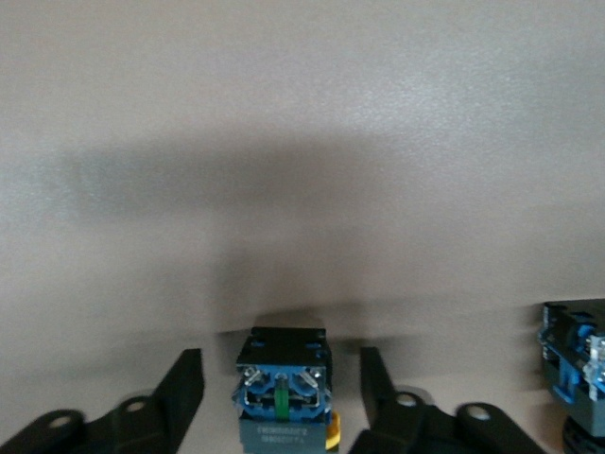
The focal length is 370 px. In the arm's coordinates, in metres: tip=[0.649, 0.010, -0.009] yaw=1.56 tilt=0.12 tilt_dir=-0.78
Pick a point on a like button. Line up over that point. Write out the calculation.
Like button: at (283, 393)
Where the gripper would land: (280, 361)
Gap right in the image: about 0.006 m
Gap up in the image: about 0.009 m (measured parallel to the ground, though from here the point appears below the landing spot)
Image right, in the arm's axes = (cos(yaw), sin(yaw)) = (cos(1.56), sin(1.56)) = (0.011, 1.000)
Image up, in the arm's axes = (-sin(yaw), cos(yaw)) = (-1.000, 0.011)
Move = gap right * image right + gap up * image up = 0.006 * (0.011, 1.000) + 0.009 * (-1.000, 0.011) = (-0.009, 0.006) m
New position = tip + move = (0.649, 0.010) + (-0.009, 0.006) = (0.640, 0.016) m
Length of the move = sqrt((-0.009)^2 + 0.006^2) = 0.011 m
Already lined up (within 0.02 m)? 0.011 < 0.02, so yes
